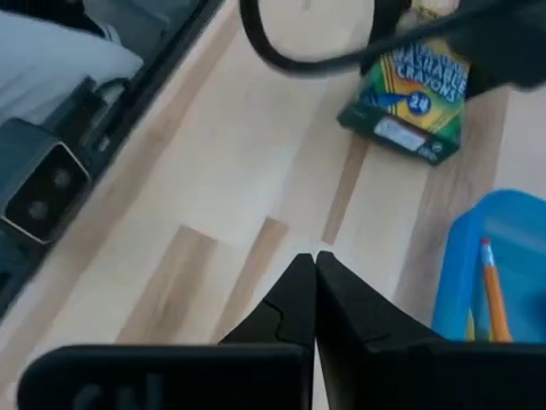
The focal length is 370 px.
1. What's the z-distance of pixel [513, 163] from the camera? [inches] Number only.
10
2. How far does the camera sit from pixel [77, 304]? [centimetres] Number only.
19
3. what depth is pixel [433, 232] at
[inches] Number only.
9
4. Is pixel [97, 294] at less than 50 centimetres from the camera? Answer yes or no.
Yes
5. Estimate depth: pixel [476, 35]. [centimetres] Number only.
14
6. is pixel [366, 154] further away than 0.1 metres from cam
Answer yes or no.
Yes
